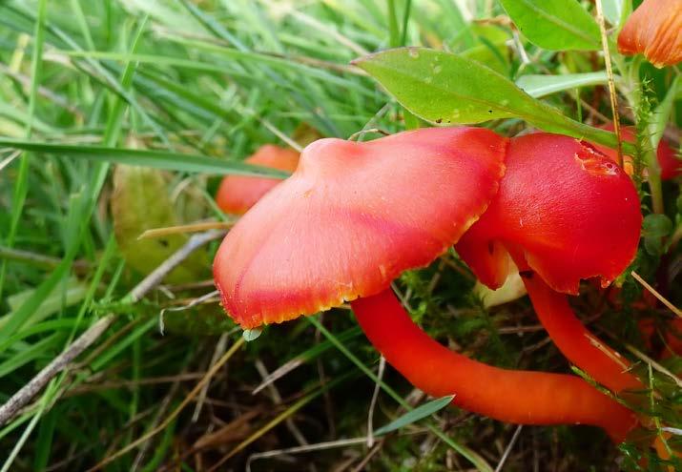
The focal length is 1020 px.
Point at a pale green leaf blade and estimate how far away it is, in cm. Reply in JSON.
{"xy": [558, 82], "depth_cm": 15.0}
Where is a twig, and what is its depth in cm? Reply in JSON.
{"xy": [186, 229], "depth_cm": 18.9}
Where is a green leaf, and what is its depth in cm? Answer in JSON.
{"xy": [466, 93], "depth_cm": 13.9}
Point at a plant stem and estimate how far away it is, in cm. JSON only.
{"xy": [485, 379], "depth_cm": 14.2}
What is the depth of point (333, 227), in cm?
12.7
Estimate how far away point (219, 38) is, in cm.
22.0
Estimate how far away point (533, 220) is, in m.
0.129
